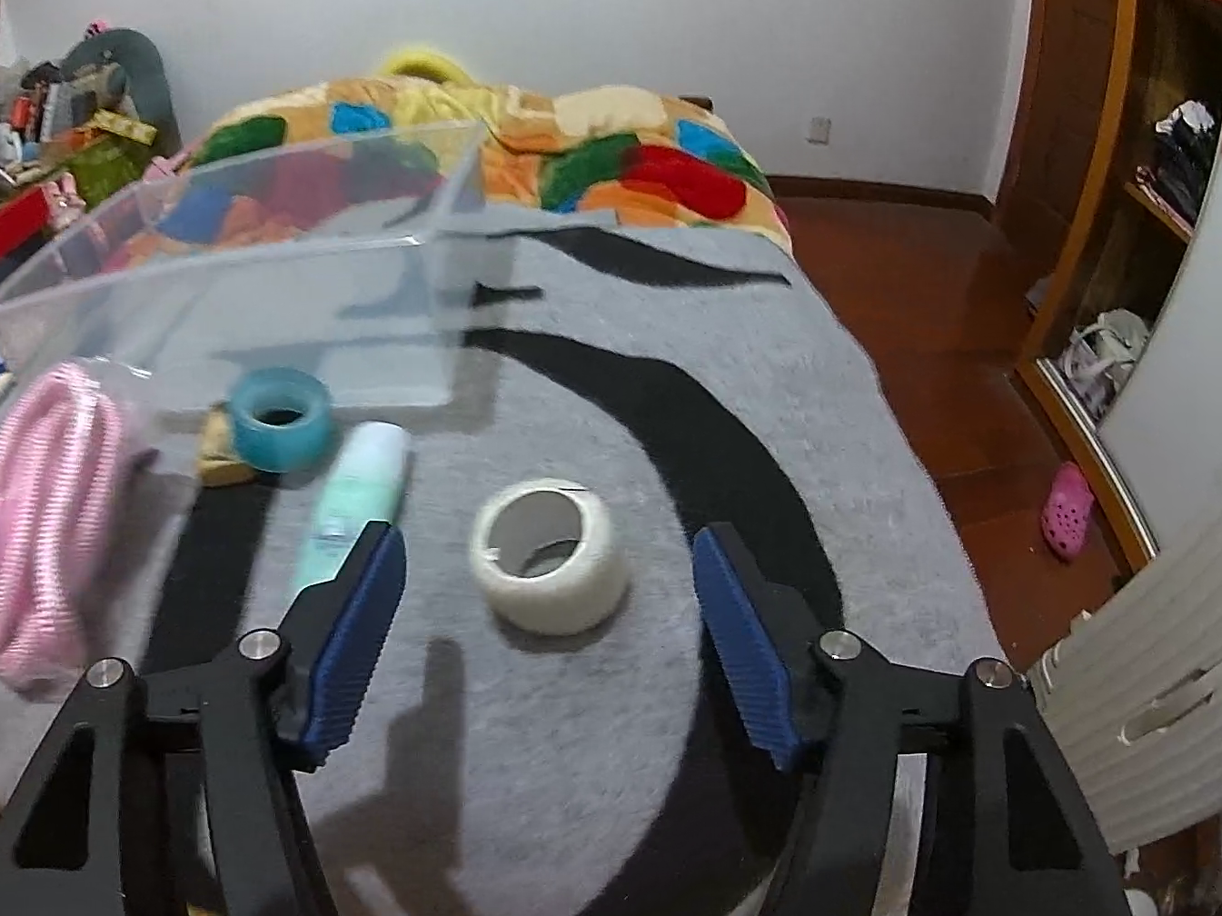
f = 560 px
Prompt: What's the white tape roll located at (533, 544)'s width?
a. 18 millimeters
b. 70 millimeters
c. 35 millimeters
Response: c. 35 millimeters

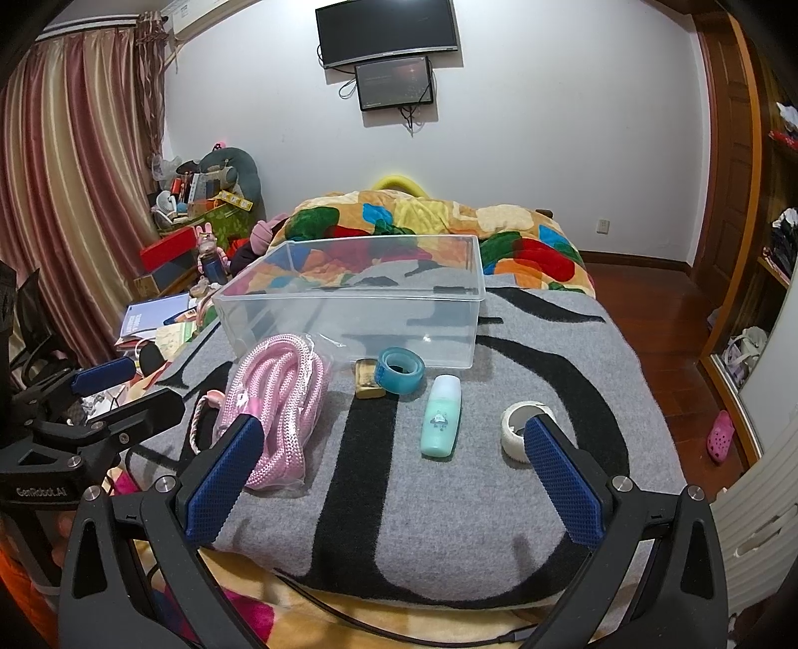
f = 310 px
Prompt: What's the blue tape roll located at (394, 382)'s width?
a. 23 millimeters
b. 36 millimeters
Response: b. 36 millimeters

